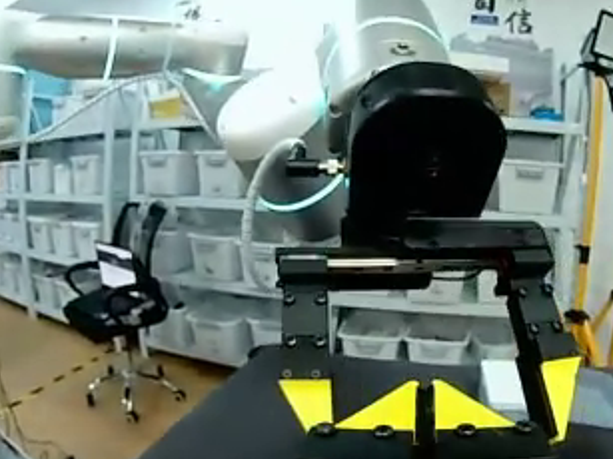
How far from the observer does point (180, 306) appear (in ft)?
7.894

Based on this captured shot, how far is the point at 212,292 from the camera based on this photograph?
8.449 feet

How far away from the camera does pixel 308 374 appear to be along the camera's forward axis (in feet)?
0.504

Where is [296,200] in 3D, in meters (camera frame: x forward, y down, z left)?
(0.375, -0.026, 0.009)

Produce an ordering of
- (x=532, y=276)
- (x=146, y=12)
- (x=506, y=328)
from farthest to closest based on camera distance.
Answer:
1. (x=146, y=12)
2. (x=506, y=328)
3. (x=532, y=276)

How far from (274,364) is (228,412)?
17.8 cm

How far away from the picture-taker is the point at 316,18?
2396 mm

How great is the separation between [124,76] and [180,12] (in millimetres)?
2631

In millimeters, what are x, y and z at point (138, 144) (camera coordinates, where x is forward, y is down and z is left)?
(2328, -482, 1016)

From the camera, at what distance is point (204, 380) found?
7.116 feet

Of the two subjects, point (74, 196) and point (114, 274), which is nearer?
point (114, 274)

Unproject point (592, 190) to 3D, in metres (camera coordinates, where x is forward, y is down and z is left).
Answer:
(1.406, -0.165, -1.131)

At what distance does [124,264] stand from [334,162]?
6.082 feet

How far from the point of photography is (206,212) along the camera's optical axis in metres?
2.598

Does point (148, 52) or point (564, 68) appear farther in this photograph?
point (564, 68)

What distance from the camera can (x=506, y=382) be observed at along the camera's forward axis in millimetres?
474

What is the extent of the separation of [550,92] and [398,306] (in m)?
1.447

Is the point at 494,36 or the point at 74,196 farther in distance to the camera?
the point at 74,196

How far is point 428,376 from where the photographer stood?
2.124 ft

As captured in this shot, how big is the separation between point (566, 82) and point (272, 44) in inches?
70.10

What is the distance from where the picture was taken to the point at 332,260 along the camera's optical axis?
19.7 centimetres

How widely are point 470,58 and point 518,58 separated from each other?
54.1cm

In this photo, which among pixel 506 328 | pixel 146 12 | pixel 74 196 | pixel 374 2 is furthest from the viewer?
pixel 146 12
